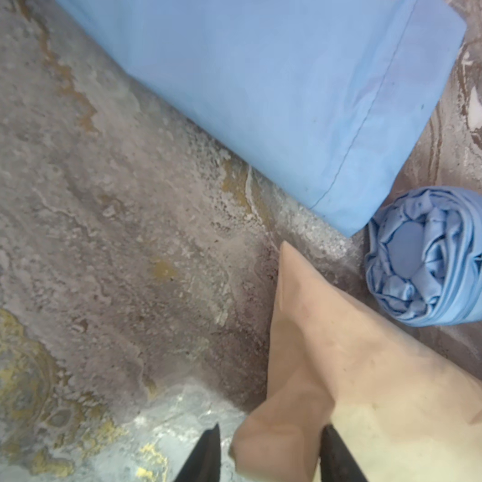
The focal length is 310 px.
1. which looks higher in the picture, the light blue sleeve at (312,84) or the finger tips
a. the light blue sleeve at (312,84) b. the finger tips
a
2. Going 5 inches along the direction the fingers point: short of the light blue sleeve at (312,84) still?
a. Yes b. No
b
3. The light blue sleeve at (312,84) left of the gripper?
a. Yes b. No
b
